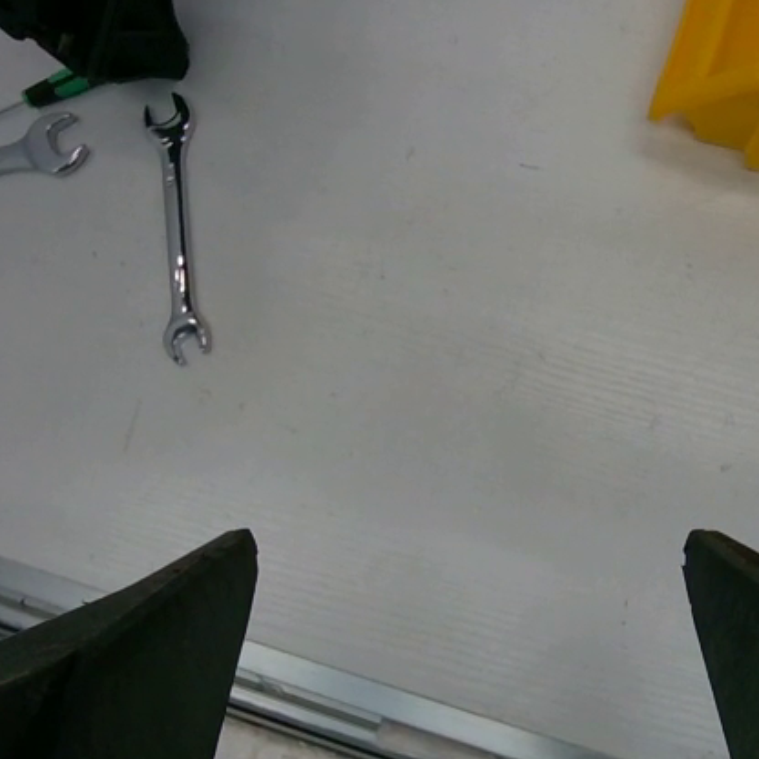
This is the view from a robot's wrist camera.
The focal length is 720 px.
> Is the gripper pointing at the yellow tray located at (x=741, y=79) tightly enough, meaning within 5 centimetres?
No.
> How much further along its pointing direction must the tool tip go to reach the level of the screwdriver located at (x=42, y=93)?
32.4 centimetres.
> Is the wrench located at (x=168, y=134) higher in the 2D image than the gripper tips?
Yes.
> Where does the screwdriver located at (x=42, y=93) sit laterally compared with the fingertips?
Left: 23.6 centimetres.
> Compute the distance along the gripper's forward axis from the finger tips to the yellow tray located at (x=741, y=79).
21.3 centimetres.
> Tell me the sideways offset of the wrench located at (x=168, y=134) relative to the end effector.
Left: 16.3 centimetres.
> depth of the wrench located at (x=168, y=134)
38.8 centimetres.
